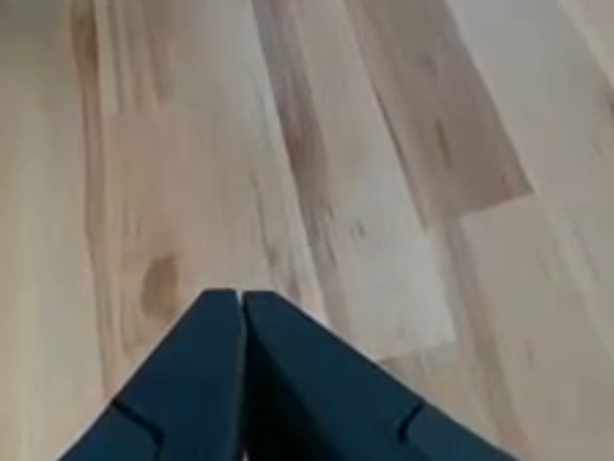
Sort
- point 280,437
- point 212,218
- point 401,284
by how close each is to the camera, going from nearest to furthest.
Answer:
point 280,437, point 401,284, point 212,218

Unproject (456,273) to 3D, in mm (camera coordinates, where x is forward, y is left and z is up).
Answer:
(350, -54, -15)

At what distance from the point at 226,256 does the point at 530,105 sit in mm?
141

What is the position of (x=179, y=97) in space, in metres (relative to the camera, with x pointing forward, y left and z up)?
(0.439, 0.065, 0.067)

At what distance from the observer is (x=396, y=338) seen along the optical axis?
0.342 metres

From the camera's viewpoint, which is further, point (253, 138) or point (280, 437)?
point (253, 138)

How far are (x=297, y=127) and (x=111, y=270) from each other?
10.7 cm

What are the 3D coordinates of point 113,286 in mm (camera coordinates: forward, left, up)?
(387, 87, -25)

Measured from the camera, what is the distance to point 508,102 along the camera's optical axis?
38.5 cm

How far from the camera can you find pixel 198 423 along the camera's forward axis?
7.1cm

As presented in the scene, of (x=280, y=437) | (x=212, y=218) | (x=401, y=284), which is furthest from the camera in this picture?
(x=212, y=218)

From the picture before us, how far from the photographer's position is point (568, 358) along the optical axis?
0.323m

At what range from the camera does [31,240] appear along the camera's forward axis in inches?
16.25

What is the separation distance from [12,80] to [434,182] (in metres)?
0.252

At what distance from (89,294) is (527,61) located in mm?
216

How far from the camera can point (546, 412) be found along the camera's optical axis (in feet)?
1.033

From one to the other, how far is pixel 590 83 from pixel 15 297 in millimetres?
266

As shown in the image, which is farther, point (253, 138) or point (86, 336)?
point (253, 138)

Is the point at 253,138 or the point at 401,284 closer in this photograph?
the point at 401,284

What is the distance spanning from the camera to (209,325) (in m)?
0.093

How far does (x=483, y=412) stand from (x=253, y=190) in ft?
0.451

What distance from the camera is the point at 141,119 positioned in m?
0.438

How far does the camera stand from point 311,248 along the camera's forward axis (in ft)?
1.219
